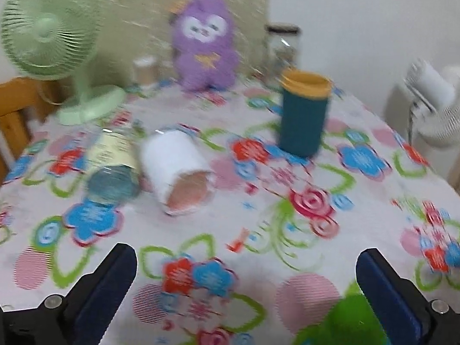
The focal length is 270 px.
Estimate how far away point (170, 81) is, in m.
0.616
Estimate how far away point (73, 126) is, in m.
0.453
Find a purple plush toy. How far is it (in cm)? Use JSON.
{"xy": [207, 61], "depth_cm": 51.6}
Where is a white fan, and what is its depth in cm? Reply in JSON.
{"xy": [451, 103], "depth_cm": 58.2}
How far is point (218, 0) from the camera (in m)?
0.513
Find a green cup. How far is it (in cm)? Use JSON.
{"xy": [305, 90], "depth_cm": 30.1}
